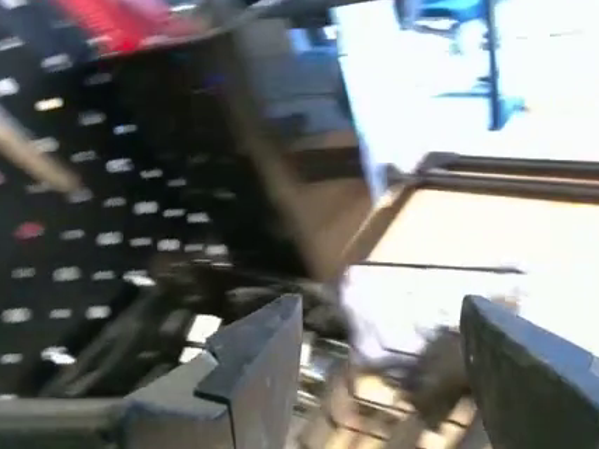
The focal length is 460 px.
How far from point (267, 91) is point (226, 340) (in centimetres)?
13.4

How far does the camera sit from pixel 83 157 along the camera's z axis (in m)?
0.217

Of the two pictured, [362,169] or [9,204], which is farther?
[362,169]

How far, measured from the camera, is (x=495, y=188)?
643mm

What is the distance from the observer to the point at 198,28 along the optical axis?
0.581 ft

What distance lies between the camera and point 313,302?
0.755 ft

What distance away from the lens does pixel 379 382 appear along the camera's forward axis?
0.437 metres

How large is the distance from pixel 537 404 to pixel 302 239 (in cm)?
15.9

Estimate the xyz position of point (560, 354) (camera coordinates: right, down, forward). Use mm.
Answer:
(42, 21, 70)

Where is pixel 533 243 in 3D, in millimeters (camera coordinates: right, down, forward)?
(287, 23, 535)

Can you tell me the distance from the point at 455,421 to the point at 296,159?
242mm

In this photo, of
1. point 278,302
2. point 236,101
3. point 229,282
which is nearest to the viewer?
point 278,302

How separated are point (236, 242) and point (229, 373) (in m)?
0.188

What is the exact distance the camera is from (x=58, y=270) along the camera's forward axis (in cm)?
21.0

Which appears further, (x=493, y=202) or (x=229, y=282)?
(x=493, y=202)

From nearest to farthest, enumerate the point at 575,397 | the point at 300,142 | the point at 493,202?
the point at 575,397 < the point at 300,142 < the point at 493,202

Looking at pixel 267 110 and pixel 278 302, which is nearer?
pixel 278 302

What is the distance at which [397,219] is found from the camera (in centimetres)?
66.4

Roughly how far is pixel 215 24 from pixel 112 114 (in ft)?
0.268

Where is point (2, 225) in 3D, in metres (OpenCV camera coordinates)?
(-0.120, 0.000, 0.191)

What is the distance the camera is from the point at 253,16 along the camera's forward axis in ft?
0.590

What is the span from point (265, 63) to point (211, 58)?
24mm

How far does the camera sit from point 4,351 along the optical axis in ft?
0.636
